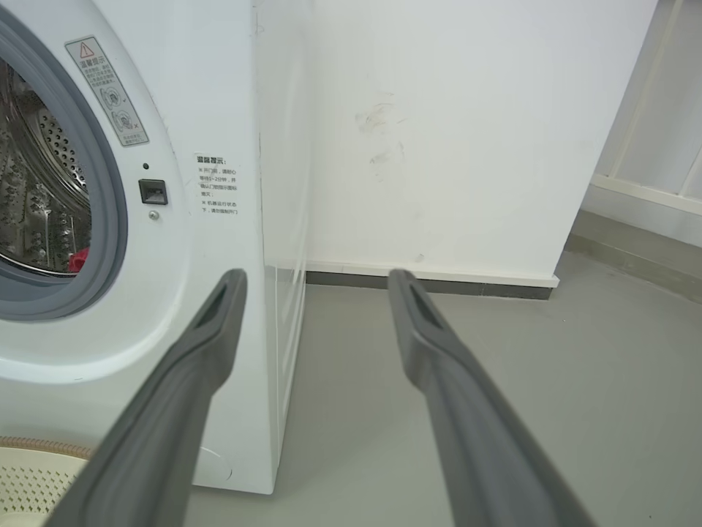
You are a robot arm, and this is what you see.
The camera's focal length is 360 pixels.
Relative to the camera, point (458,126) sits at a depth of 84.2 cm.
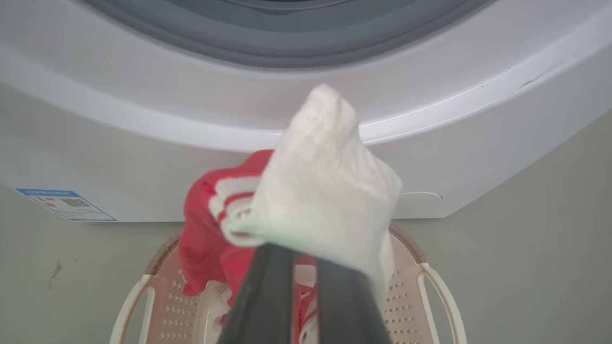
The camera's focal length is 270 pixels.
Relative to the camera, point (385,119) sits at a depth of 24.5 cm.
